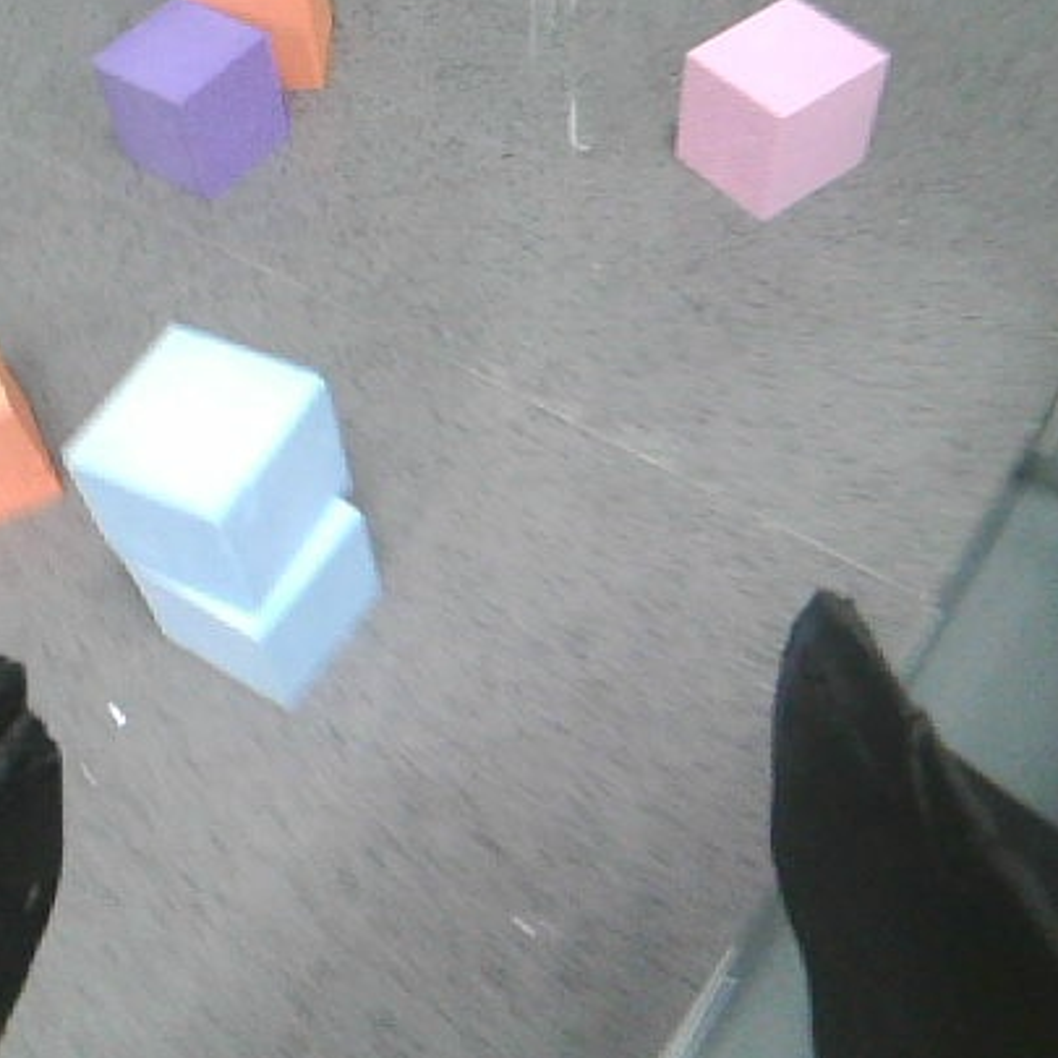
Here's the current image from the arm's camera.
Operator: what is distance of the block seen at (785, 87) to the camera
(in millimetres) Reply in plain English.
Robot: The block seen at (785, 87) sits 550 millimetres from the camera.
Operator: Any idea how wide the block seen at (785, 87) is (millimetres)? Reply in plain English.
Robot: For the block seen at (785, 87), the width is 92 millimetres.
